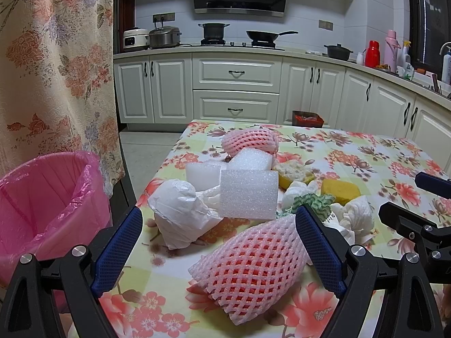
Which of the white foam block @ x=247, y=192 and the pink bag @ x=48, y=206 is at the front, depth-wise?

white foam block

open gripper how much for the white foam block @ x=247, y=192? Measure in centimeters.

5.9

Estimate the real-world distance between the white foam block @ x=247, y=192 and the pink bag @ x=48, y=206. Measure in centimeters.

38.2

